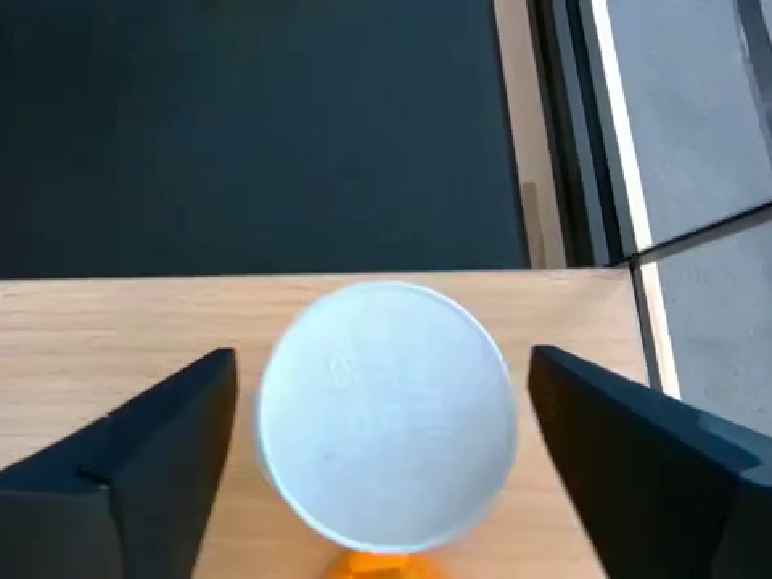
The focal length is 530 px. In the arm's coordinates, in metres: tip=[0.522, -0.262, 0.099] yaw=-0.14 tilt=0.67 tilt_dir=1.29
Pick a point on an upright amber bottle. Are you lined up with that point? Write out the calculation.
Upright amber bottle: pixel (386, 422)
Going straight down, the gripper lands at: (396, 375)
Offset right in the picture: about -0.006 m
Offset up in the picture: about -0.011 m
Picture right, in the arm's axes = (cos(yaw), sin(yaw)) = (cos(-0.14), sin(-0.14)) = (0.990, -0.140)
Picture up, in the arm's axes = (-sin(yaw), cos(yaw)) = (0.140, 0.990)
Move = offset right * picture right + offset up * picture up = -0.006 * (0.990, -0.140) + (-0.011) * (0.140, 0.990) = (-0.007, -0.010) m
Target = tip + move = (0.522, -0.262) + (-0.007, -0.010) = (0.515, -0.272) m
Distance to move = sqrt((-0.007)^2 + (-0.010)^2) = 0.012 m
Lined up (within 0.02 m)? 0.012 < 0.02, so yes
